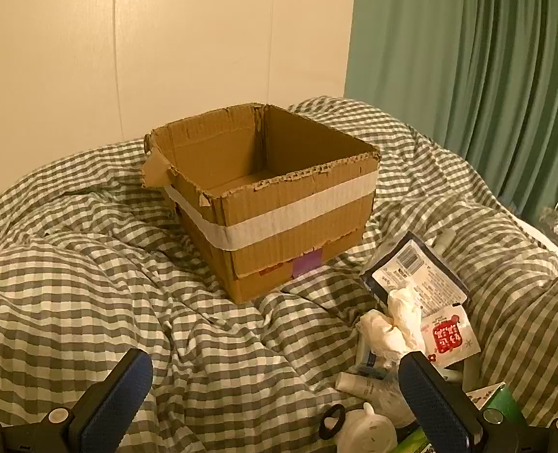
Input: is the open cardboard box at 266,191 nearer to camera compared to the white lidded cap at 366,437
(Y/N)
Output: N.
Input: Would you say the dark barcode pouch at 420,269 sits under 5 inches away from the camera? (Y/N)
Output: N.
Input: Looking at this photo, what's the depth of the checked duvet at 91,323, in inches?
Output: The checked duvet at 91,323 sits about 8.5 inches away.
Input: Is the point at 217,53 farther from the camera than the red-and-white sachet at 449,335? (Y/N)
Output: Y.
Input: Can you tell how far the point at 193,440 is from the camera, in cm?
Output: 21.6 centimetres from the camera.
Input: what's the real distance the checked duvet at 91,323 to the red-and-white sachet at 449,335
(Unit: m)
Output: Straight line: 0.350 metres.
